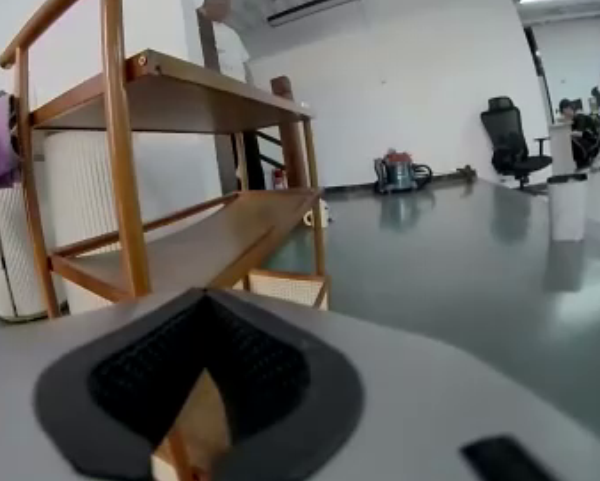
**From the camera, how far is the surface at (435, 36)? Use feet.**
8.0 feet

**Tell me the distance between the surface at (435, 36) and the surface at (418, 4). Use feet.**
1.4 feet

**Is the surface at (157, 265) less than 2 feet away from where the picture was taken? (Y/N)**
Y

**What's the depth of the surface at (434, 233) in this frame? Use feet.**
5.1 feet

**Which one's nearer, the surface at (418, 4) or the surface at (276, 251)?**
the surface at (276, 251)

